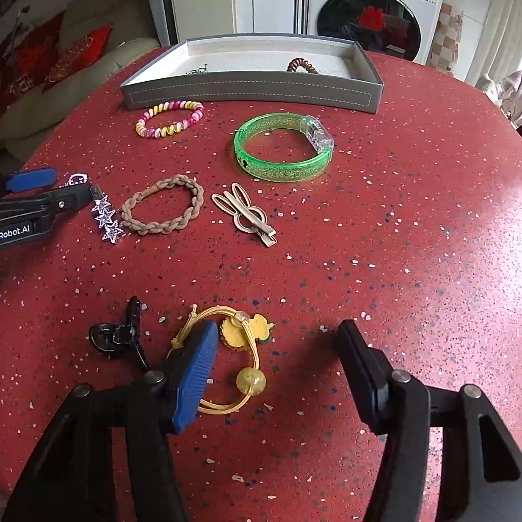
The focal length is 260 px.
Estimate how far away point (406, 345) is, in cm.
12.3
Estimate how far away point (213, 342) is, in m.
0.108
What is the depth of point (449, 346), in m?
0.121
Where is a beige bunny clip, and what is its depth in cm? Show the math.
Pixel: (242, 213)
Edge pixels: (235, 227), (258, 206)
Size in the image = √((258 − 235)² + (227 − 206)²) = 31 px
Actual size ≈ 2.0 cm
Depth = focal length × actual size ÷ size in the image = 260 × 2.0 ÷ 31 = 16.8 cm
